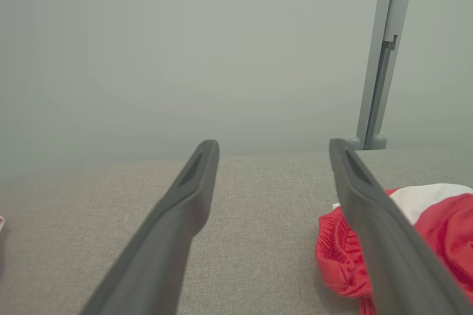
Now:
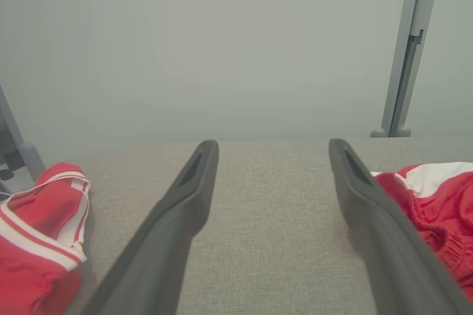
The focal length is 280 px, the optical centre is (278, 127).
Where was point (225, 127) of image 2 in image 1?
[190, 139]
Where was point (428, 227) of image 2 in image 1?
hidden
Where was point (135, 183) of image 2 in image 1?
[64, 216]
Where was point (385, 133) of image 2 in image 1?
[361, 144]
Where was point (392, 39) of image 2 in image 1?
[365, 45]
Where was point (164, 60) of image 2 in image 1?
[118, 67]
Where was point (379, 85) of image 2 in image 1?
[353, 93]
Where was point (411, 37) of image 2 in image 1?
[385, 42]
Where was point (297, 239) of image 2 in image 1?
[253, 289]
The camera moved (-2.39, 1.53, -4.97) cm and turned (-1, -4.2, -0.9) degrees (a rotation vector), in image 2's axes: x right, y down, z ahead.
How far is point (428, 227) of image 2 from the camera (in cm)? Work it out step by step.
Same point in image 1: hidden, so can't triangulate
Depth ≈ 23.1 cm
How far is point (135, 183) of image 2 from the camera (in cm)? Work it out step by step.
Same point in image 1: (64, 216)
Lens distortion: too large to triangulate
Depth ≈ 36.3 cm
